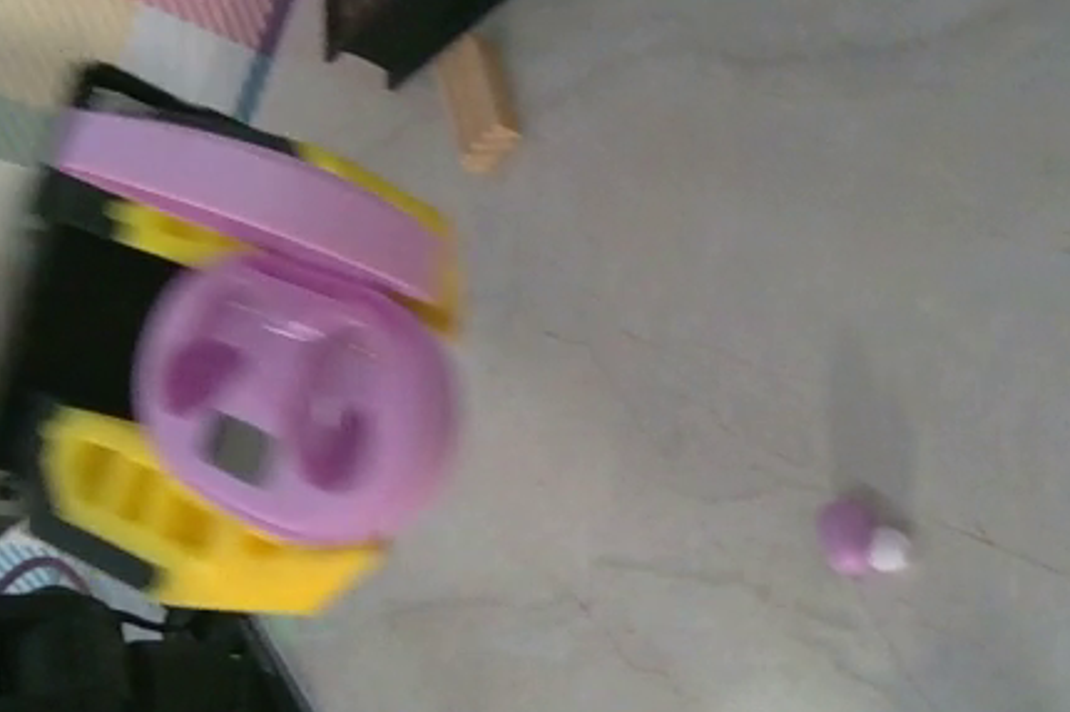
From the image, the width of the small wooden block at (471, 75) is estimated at 0.03 m.
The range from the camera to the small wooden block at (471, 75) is 0.45 m.
